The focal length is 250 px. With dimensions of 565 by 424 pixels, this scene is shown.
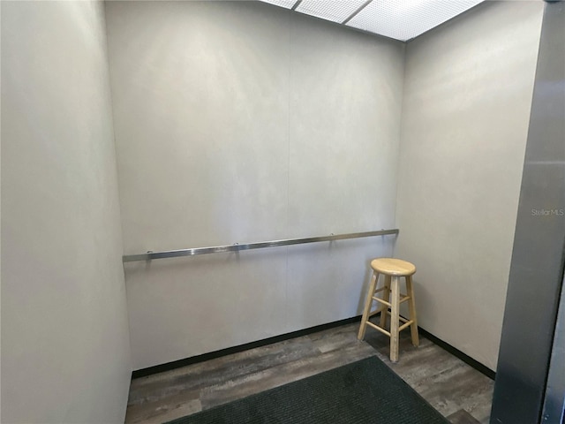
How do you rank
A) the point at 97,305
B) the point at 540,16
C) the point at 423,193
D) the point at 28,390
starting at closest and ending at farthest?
1. the point at 28,390
2. the point at 97,305
3. the point at 540,16
4. the point at 423,193

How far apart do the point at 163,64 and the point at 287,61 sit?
86 centimetres

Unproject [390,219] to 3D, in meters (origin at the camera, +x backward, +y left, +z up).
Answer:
(-2.47, -1.07, -0.07)

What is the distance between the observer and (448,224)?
2.02m

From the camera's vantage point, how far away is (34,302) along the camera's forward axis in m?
0.60

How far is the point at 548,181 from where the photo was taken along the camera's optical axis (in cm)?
103

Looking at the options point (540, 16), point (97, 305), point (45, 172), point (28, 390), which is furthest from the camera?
point (540, 16)

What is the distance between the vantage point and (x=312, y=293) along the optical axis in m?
2.25

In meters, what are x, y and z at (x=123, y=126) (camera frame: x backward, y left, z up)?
(-1.51, 0.96, 0.51)

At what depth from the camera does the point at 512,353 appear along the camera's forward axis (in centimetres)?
117

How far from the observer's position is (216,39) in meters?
1.66

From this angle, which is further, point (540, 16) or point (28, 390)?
point (540, 16)

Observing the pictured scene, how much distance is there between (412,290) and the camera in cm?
214

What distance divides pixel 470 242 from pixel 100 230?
2.36 m

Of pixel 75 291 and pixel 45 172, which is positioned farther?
pixel 75 291

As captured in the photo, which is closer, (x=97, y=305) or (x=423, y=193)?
(x=97, y=305)

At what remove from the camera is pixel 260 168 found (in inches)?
74.5

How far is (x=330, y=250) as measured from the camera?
2266 mm

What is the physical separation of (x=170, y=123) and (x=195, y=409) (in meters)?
1.79

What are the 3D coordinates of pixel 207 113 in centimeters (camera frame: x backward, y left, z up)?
(-170, 51, 67)

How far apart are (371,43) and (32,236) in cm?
252

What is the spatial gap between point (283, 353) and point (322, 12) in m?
2.60

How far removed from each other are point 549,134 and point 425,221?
1.27 meters
